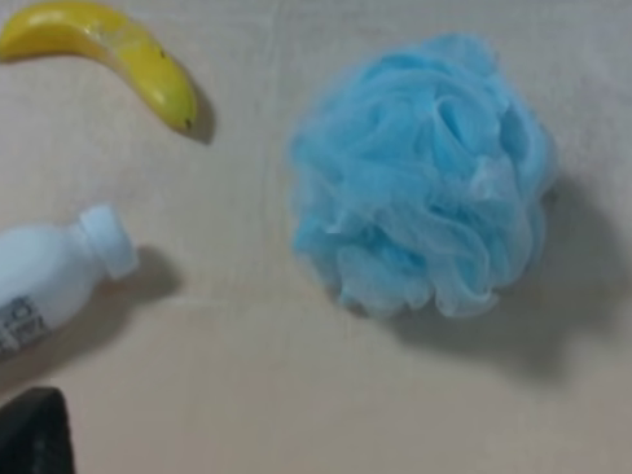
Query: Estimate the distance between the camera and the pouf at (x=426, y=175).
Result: 0.353 m
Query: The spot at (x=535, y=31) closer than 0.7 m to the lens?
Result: Yes
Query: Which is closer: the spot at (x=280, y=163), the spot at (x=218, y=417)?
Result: The spot at (x=218, y=417)
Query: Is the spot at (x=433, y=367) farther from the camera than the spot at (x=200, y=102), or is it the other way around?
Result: The spot at (x=200, y=102)
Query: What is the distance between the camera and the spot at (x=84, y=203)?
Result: 0.445 m
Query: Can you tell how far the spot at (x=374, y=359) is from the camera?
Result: 0.373 m
